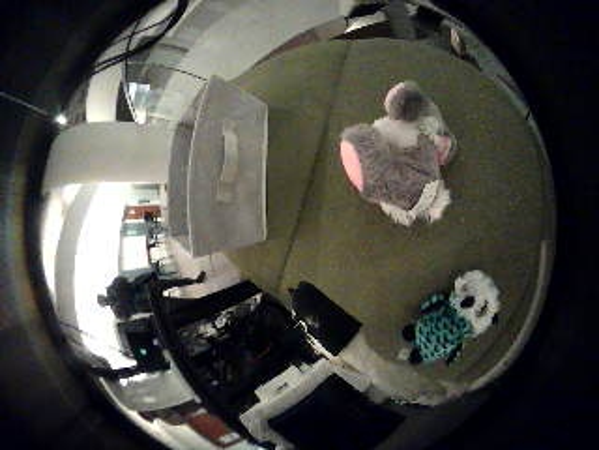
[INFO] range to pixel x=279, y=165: 28.8 cm
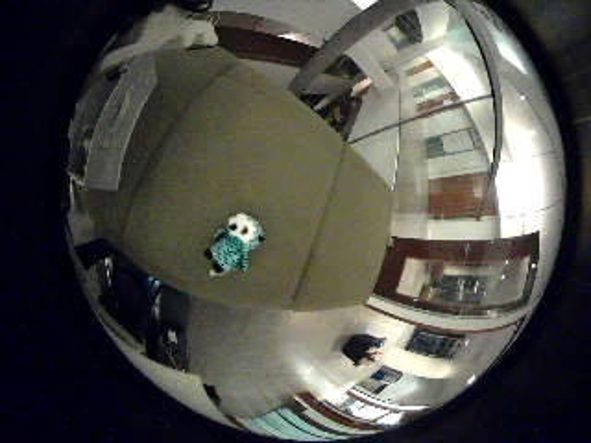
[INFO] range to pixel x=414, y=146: 234.9 cm
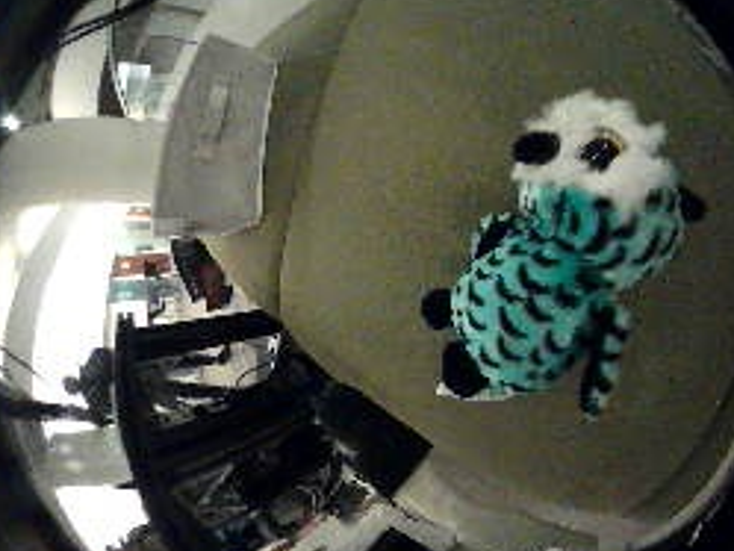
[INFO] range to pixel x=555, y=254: 6.5 cm
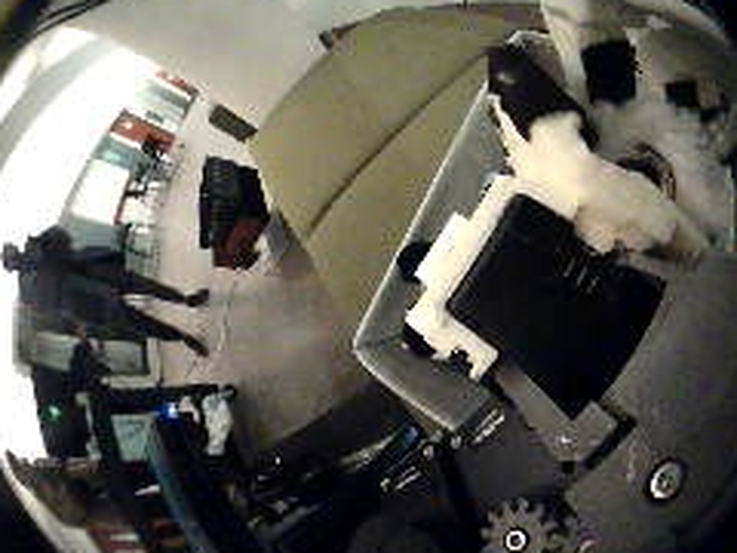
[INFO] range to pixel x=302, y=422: 97.6 cm
